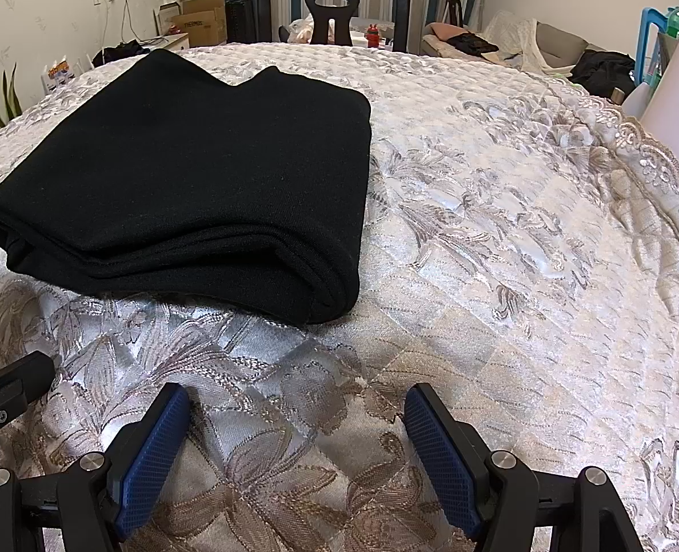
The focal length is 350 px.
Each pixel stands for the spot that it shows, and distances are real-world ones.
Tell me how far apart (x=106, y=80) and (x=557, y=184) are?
0.585m

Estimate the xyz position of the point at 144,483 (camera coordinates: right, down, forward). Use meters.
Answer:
(-0.047, 0.051, 0.066)

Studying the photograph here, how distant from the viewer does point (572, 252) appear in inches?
7.53

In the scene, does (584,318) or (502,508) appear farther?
(584,318)

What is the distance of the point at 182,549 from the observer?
0.251ft

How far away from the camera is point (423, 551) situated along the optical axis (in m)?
0.085

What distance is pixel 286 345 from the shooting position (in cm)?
13.2

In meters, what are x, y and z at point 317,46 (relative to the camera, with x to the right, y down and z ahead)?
(-0.023, -0.367, 0.476)

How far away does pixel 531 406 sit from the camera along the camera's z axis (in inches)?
4.84

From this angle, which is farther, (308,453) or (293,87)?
(293,87)

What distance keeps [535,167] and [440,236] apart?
157 mm

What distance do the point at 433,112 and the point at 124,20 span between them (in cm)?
274.3

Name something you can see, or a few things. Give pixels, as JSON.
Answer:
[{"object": "pants", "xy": [195, 190]}]

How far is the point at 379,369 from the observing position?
0.130m

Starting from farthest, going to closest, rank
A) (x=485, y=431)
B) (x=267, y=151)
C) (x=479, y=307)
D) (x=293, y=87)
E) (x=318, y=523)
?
(x=293, y=87)
(x=267, y=151)
(x=479, y=307)
(x=485, y=431)
(x=318, y=523)

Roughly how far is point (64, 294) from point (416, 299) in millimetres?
171

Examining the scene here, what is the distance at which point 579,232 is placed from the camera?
20.7 centimetres

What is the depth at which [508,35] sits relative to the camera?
2258 mm
